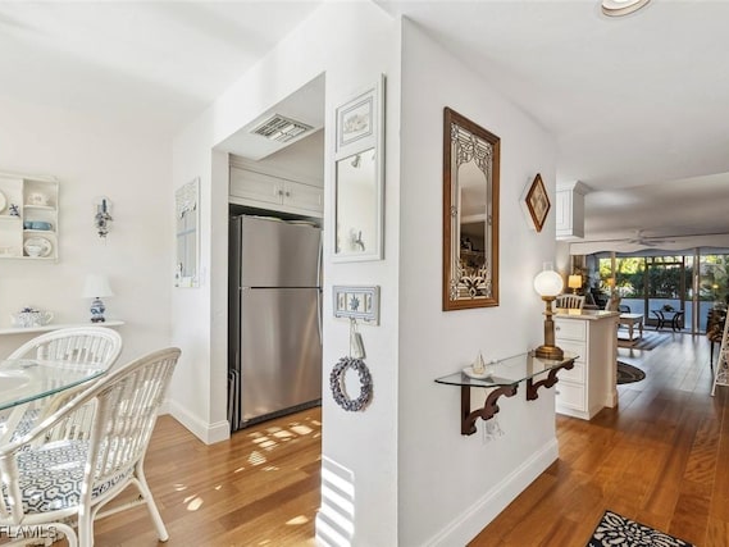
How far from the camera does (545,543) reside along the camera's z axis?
166cm

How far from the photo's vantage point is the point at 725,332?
403cm

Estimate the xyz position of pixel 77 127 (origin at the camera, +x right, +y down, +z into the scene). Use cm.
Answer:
(-220, -112, 295)

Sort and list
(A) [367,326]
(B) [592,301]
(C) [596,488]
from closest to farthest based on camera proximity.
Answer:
(A) [367,326] < (C) [596,488] < (B) [592,301]

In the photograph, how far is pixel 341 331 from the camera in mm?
1604

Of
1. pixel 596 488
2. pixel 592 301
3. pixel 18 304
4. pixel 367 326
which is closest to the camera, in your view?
pixel 367 326

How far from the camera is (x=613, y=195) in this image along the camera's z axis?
15.8 ft

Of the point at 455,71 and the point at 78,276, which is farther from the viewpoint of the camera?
the point at 78,276

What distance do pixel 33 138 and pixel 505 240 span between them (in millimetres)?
3354

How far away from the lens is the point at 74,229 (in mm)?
2930

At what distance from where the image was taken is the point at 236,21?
70.4 inches

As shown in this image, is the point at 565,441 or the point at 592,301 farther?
the point at 592,301

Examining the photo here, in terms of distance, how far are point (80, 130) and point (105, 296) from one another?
1.30 m

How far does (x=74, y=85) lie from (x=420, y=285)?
2.64m

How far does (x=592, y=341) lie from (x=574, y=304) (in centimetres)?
104

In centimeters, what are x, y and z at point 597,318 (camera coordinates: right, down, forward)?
(204, 39, 317)

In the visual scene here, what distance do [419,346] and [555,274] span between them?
1.19 meters

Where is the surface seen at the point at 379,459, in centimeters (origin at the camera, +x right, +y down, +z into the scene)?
(6, 72, 145)

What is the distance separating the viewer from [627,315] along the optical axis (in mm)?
7056

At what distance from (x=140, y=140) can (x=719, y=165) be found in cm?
482

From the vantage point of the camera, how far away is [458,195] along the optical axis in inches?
66.6

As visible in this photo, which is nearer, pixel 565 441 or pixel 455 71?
pixel 455 71

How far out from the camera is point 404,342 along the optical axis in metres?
1.40
